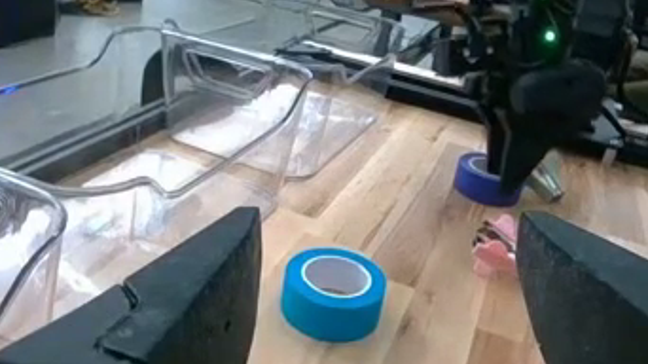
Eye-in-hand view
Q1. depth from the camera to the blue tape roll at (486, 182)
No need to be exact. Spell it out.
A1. Five hundred forty-five millimetres

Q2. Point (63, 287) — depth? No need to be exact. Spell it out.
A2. Three hundred thirty-two millimetres

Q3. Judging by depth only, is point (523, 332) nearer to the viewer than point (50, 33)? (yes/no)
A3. Yes

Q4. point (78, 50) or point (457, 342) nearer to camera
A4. Point (457, 342)

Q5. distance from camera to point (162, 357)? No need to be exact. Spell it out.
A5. Sixty-four millimetres

